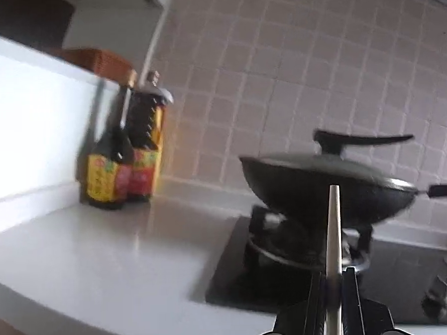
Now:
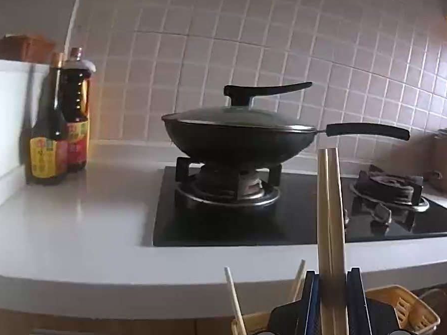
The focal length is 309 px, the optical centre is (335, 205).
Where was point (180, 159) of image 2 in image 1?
[256, 208]
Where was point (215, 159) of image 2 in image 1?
[297, 213]
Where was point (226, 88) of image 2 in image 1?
[316, 133]
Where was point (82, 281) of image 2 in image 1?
[101, 326]
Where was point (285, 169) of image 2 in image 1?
[376, 235]
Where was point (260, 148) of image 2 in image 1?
[351, 204]
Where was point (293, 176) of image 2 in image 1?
[383, 244]
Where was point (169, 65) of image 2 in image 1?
[253, 108]
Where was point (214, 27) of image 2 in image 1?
[304, 72]
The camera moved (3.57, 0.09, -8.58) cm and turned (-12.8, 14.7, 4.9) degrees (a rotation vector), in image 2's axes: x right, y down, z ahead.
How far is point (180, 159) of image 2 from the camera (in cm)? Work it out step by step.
Same point in image 1: (256, 208)
Lens distortion: too large to triangulate
Estimated depth ~ 56.3 cm
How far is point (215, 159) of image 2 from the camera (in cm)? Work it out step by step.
Same point in image 1: (297, 213)
Lens distortion: too large to triangulate
Estimated depth ~ 51.7 cm
